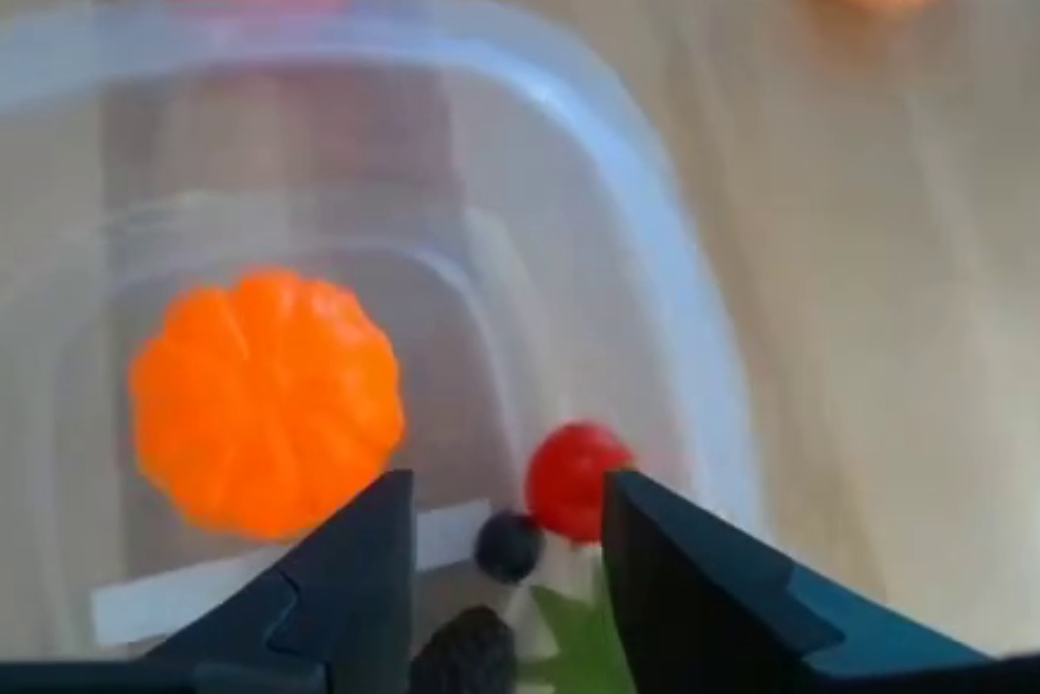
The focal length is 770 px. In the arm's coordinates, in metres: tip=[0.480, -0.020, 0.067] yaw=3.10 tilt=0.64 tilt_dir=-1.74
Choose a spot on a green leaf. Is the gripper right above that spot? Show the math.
Green leaf: at (586, 650)
Where the gripper would land: (462, 536)
Gap right in the image ≈ 0.028 m
Gap up in the image ≈ -0.025 m
Image right, in the arm's axes = (cos(yaw), sin(yaw)) = (cos(3.10), sin(3.10)) = (-0.999, 0.042)
Image up, in the arm's axes = (-sin(yaw), cos(yaw)) = (-0.042, -0.999)
Move = gap right * image right + gap up * image up = 0.028 * (-0.999, 0.042) + (-0.025) * (-0.042, -0.999) = (-0.027, 0.026) m
Goal = tip + move = (0.480, -0.020) + (-0.027, 0.026) = (0.453, 0.006) m
Length of the move = sqrt((-0.027)^2 + 0.026^2) = 0.037 m
Lined up (within 0.02 m)? 0.037 >= 0.02, so no
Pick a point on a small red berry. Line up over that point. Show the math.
Small red berry: at (574, 479)
Where the gripper would land: (462, 536)
Gap right in the image ≈ 0.022 m
Gap up in the image ≈ 0.011 m
Image right, in the arm's axes = (cos(yaw), sin(yaw)) = (cos(3.10), sin(3.10)) = (-0.999, 0.042)
Image up, in the arm's axes = (-sin(yaw), cos(yaw)) = (-0.042, -0.999)
Move = gap right * image right + gap up * image up = 0.022 * (-0.999, 0.042) + 0.011 * (-0.042, -0.999) = (-0.022, -0.010) m
Goal = tip + move = (0.480, -0.020) + (-0.022, -0.010) = (0.458, -0.030) m
Length of the move = sqrt((-0.022)^2 + (-0.010)^2) = 0.024 m
Lined up to begin with (within 0.02 m)? 0.024 >= 0.02, so no
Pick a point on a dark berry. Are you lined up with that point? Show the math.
Dark berry: at (463, 666)
Where the gripper would land: (462, 536)
Gap right in the image ≈ -0.001 m
Gap up in the image ≈ -0.027 m
Image right, in the arm's axes = (cos(yaw), sin(yaw)) = (cos(3.10), sin(3.10)) = (-0.999, 0.042)
Image up, in the arm's axes = (-sin(yaw), cos(yaw)) = (-0.042, -0.999)
Move = gap right * image right + gap up * image up = -0.001 * (-0.999, 0.042) + (-0.027) * (-0.042, -0.999) = (0.002, 0.027) m
Goal = tip + move = (0.480, -0.020) + (0.002, 0.027) = (0.482, 0.007) m
Length of the move = sqrt(0.002^2 + 0.027^2) = 0.027 m
Lined up (within 0.02 m)? 0.027 >= 0.02, so no
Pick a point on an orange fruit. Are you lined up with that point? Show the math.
Orange fruit: at (266, 403)
Where the gripper would land: (462, 536)
Gap right in the image ≈ -0.041 m
Gap up in the image ≈ 0.021 m
Image right, in the arm's axes = (cos(yaw), sin(yaw)) = (cos(3.10), sin(3.10)) = (-0.999, 0.042)
Image up, in the arm's axes = (-sin(yaw), cos(yaw)) = (-0.042, -0.999)
Move = gap right * image right + gap up * image up = -0.041 * (-0.999, 0.042) + 0.021 * (-0.042, -0.999) = (0.040, -0.023) m
Goal = tip + move = (0.480, -0.020) + (0.040, -0.023) = (0.520, -0.043) m
Length of the move = sqrt(0.040^2 + (-0.023)^2) = 0.046 m
Lined up (within 0.02 m)? 0.046 >= 0.02, so no
